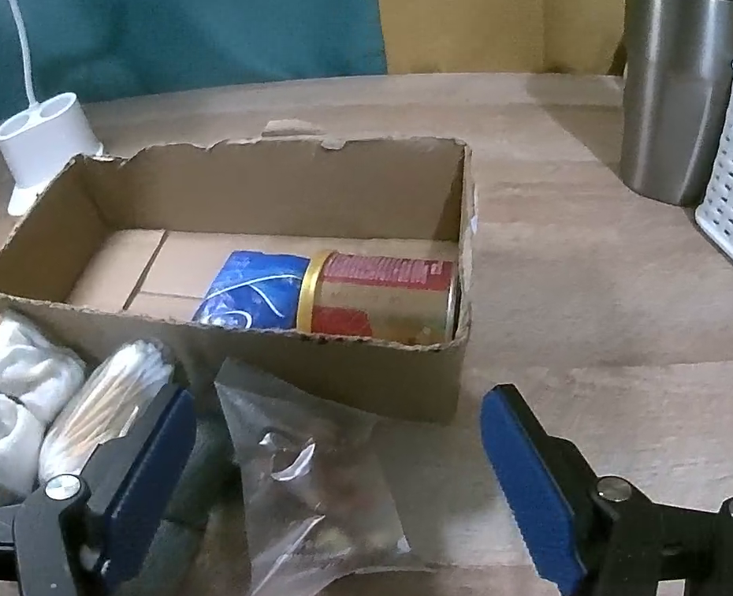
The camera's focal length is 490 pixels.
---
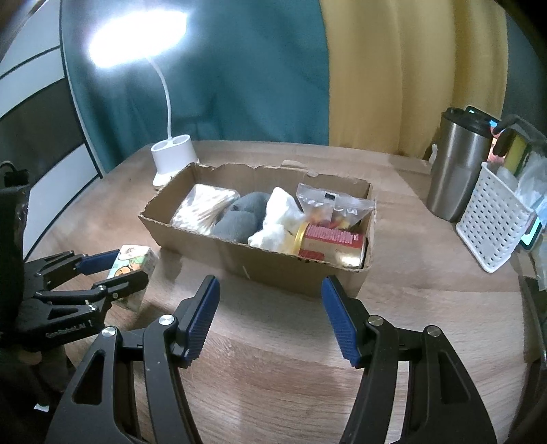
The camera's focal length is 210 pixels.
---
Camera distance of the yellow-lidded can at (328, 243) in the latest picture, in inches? 6.9 inches
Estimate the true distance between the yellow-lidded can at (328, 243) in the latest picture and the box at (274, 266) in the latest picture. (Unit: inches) 2.0 inches
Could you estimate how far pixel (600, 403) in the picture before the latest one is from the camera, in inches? 8.1 inches
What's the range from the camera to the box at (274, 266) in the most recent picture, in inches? 6.9 inches
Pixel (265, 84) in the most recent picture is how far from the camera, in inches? 15.3 inches
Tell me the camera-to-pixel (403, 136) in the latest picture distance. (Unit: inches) 14.7 inches
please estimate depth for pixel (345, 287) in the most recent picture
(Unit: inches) 6.4 inches
